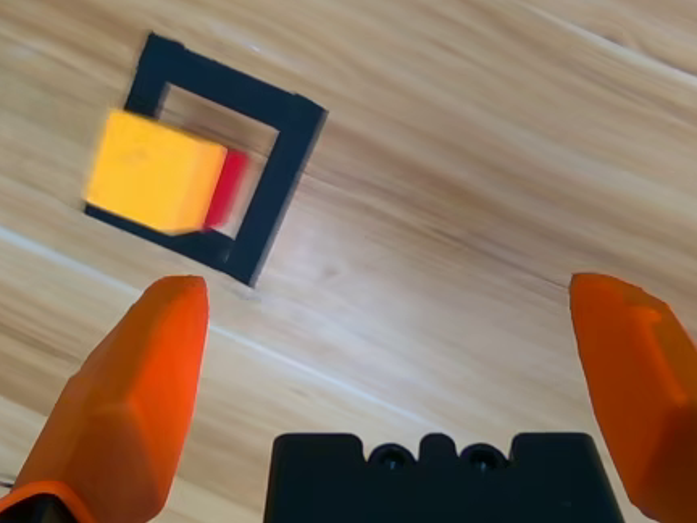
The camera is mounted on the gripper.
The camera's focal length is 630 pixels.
The estimated width of the yellow cube at pixel (157, 173) is 5.1 centimetres.
Along the camera's viewing axis, the yellow cube at pixel (157, 173) is 25.5 centimetres out.
The distance between the lens and the tape square is 33.2 centimetres.
The image puts the red cube at pixel (229, 189) at a depth of 31.8 centimetres.
